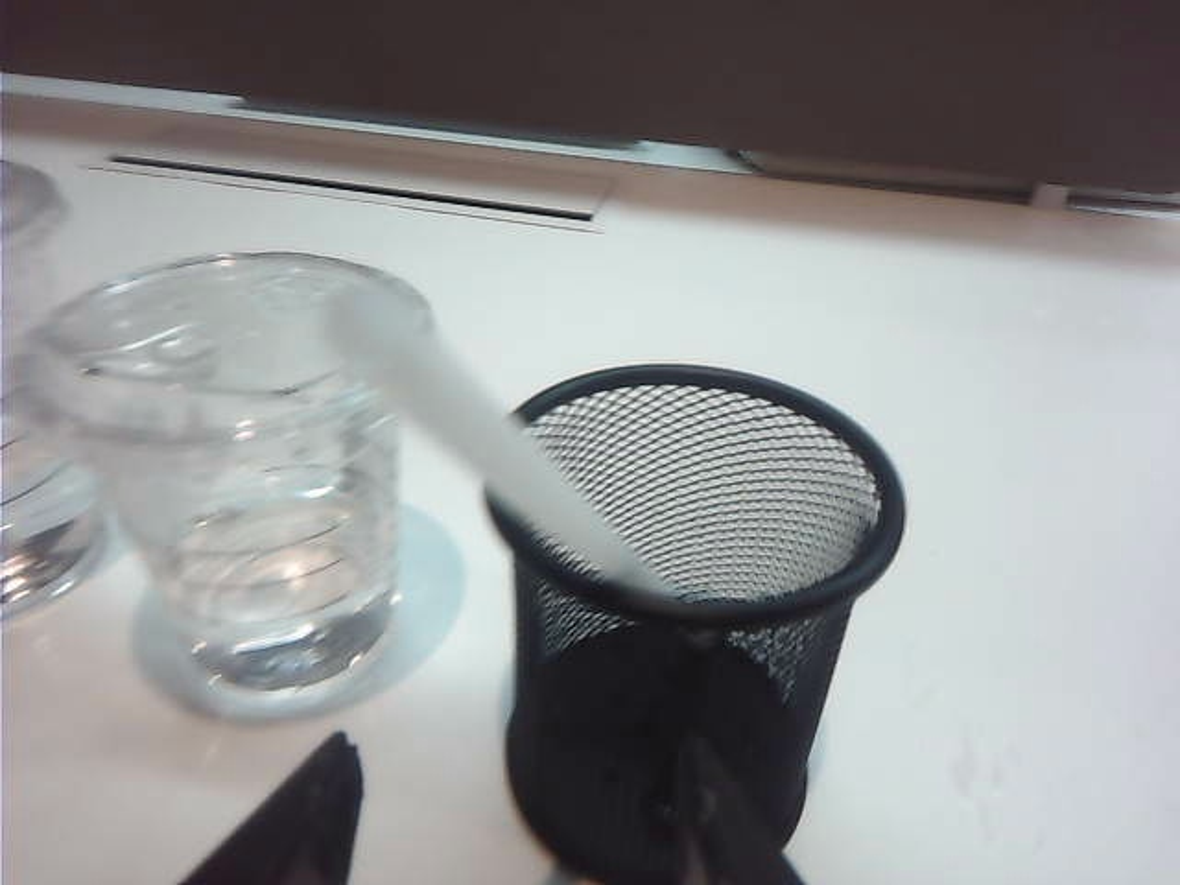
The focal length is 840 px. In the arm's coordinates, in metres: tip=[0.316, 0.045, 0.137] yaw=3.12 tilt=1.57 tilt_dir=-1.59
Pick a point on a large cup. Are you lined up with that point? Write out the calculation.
Large cup: pixel (198, 378)
Where the gripper would land if it went straight down: below the picture
Offset right in the picture: about -0.079 m
Offset up in the picture: about 0.096 m
Picture right, in the arm's axes = (cos(yaw), sin(yaw)) = (cos(3.12), sin(3.12)) = (-1.000, 0.022)
Picture up, in the arm's axes = (-sin(yaw), cos(yaw)) = (-0.022, -1.000)
Move = offset right * picture right + offset up * picture up = -0.079 * (-1.000, 0.022) + 0.096 * (-0.022, -1.000) = (0.077, -0.098) m
New position = tip + move = (0.316, 0.045) + (0.077, -0.098) = (0.393, -0.053) m
Length of the move = sqrt(0.077^2 + (-0.098)^2) = 0.125 m
Lined up (within 0.02 m)? 0.125 >= 0.02, so no
